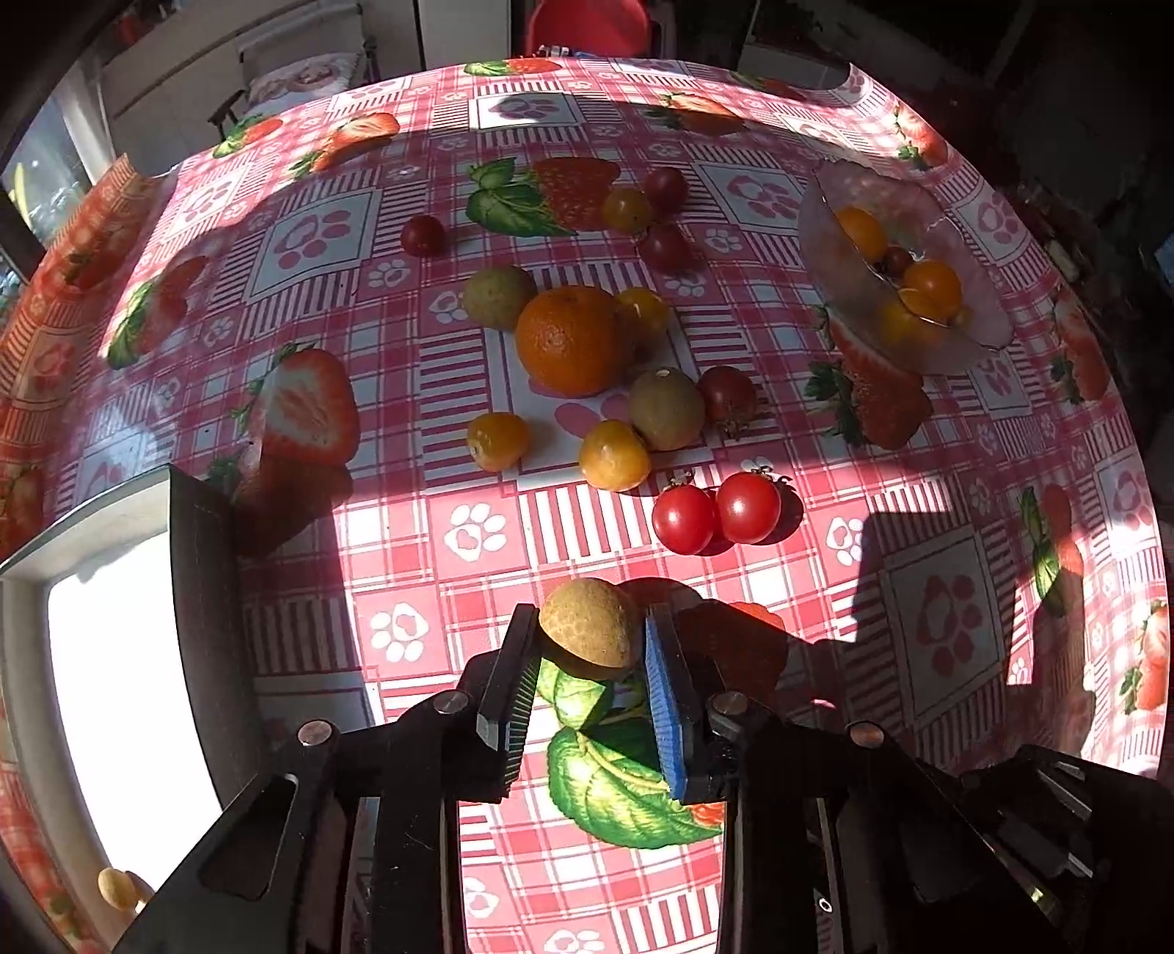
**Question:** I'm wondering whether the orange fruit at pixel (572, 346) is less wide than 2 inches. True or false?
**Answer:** true

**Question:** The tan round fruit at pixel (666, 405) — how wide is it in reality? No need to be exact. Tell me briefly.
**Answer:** The tan round fruit at pixel (666, 405) is roughly 1 inch across.

